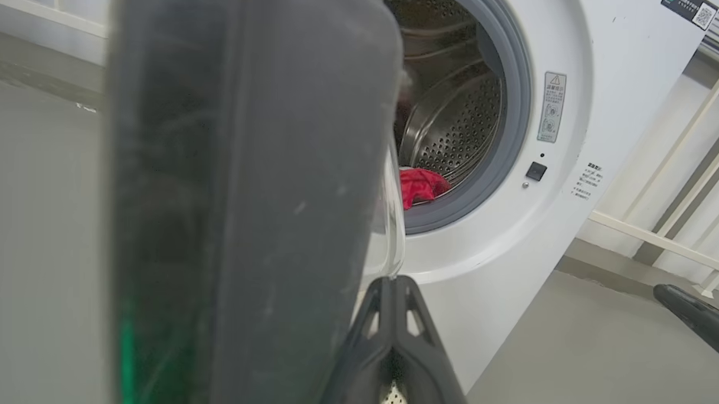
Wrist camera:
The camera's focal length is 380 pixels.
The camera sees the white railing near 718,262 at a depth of 1379 millimetres.
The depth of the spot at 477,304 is 531 millimetres.
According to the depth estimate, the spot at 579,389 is 841 millimetres from the camera.
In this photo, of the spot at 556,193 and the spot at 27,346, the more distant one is the spot at 27,346.
